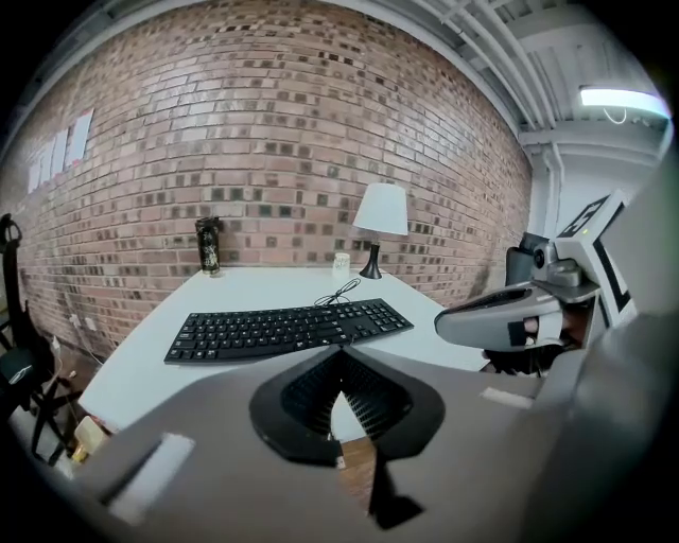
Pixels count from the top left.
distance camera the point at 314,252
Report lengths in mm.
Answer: 678 millimetres
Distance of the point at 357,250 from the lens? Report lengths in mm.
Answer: 739 millimetres
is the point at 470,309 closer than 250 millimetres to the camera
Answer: yes
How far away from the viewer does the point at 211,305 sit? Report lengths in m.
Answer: 0.327 metres
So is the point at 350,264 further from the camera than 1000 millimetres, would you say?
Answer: no
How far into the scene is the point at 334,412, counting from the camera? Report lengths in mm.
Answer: 157 millimetres
